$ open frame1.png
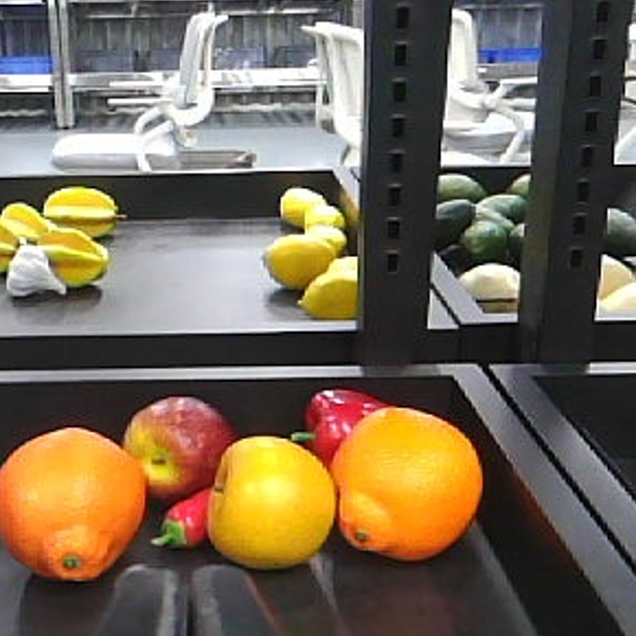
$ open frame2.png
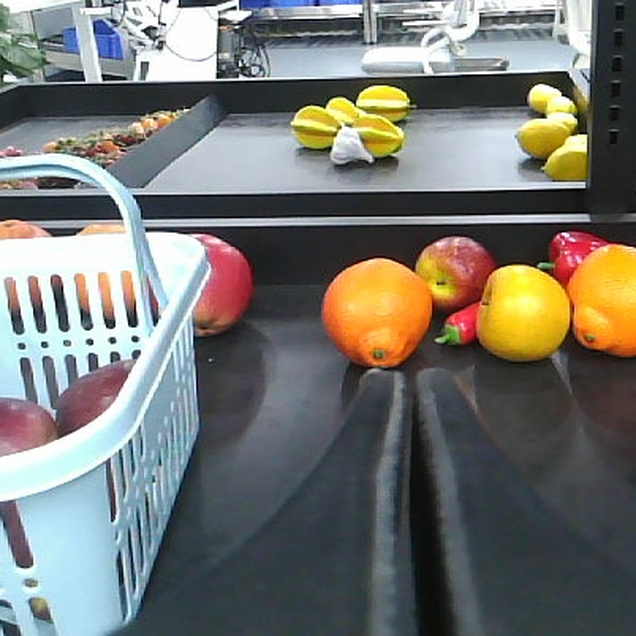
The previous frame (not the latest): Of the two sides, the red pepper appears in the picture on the left.
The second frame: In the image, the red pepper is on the right.
